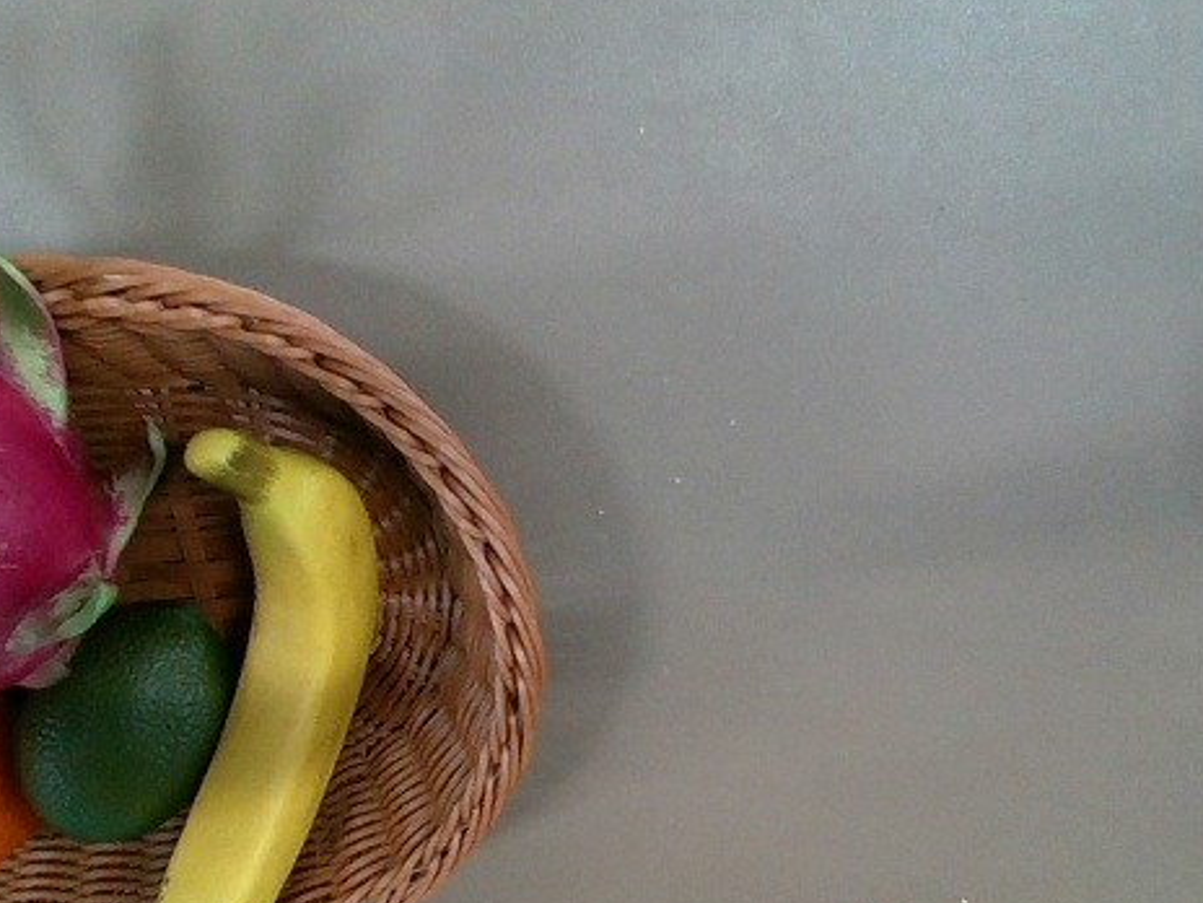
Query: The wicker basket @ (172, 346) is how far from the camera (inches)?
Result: That's 12.3 in.
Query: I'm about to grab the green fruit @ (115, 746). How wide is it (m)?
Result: I'd put it at 0.081 m.
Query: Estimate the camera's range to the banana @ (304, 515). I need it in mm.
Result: Close to 307 mm.
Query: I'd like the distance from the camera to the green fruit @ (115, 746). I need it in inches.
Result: The camera is 12.8 in from the green fruit @ (115, 746).
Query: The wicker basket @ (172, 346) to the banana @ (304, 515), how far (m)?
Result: Approximately 0.068 m.
